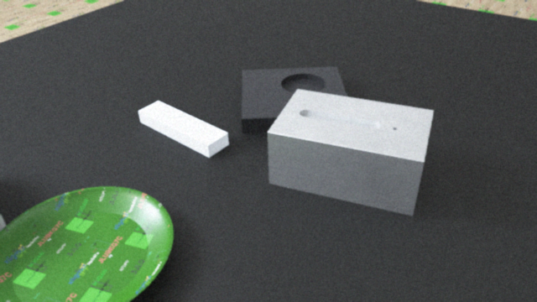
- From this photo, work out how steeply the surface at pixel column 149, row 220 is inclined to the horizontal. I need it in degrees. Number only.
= 27
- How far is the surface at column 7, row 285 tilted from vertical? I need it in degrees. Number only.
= 65
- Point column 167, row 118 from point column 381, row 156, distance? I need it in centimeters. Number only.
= 24.6
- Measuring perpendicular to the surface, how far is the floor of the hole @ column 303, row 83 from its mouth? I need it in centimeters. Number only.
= 0.8
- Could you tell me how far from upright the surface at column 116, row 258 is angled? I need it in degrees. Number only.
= 90
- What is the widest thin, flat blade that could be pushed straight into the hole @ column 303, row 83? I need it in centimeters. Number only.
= 5.4
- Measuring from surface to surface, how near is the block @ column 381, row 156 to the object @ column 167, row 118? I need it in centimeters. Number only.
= 6.4
